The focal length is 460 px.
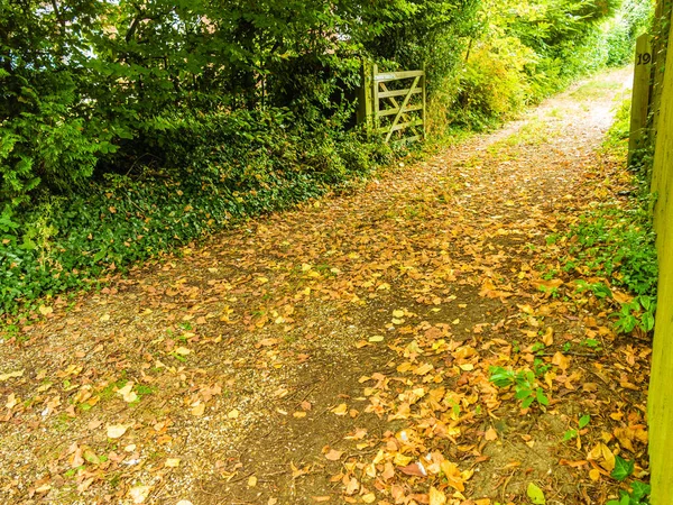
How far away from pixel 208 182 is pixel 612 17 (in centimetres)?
2492

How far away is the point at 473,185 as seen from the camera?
28.2ft

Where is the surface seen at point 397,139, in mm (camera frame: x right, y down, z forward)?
(1530, -2822, 11578)

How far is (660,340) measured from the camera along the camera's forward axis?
8.05 feet

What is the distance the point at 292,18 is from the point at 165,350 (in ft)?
19.7

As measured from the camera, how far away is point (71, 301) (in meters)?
5.48

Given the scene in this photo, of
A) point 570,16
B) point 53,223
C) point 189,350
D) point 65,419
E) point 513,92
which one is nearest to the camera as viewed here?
point 65,419

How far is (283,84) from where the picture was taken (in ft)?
31.3

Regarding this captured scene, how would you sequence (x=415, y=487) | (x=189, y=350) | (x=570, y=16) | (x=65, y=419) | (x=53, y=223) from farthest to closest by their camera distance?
(x=570, y=16)
(x=53, y=223)
(x=189, y=350)
(x=65, y=419)
(x=415, y=487)

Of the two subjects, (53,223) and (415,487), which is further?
(53,223)

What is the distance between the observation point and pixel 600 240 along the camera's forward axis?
497 cm

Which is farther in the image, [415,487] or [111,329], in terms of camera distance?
[111,329]

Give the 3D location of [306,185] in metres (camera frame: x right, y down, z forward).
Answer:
(-0.57, -1.28, 8.88)

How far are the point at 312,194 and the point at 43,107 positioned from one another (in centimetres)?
459

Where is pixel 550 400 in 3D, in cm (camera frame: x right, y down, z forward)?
(148, 102, 319)

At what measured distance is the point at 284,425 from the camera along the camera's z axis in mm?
3516

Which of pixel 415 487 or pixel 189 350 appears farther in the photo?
pixel 189 350

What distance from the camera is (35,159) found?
5.71 meters

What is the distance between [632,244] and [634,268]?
45 cm

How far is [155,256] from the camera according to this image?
651 centimetres

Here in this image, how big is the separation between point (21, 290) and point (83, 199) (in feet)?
5.09

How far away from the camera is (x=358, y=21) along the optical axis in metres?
9.82

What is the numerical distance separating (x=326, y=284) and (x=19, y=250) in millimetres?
3676
